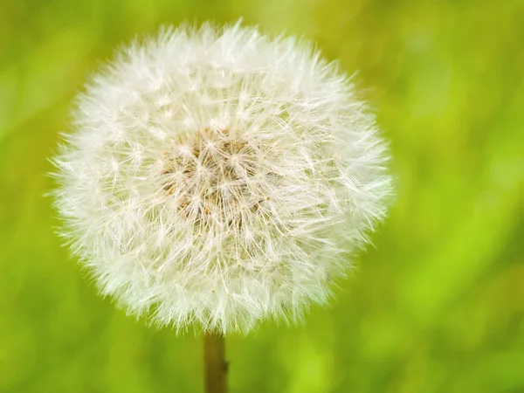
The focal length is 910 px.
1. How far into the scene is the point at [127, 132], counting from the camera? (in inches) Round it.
Approximately 5 inches
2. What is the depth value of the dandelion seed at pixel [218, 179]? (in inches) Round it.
Approximately 5 inches
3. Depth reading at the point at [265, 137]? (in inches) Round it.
Approximately 5 inches
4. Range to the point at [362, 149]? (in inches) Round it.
Approximately 5 inches
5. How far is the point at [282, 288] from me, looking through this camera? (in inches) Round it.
Approximately 5 inches
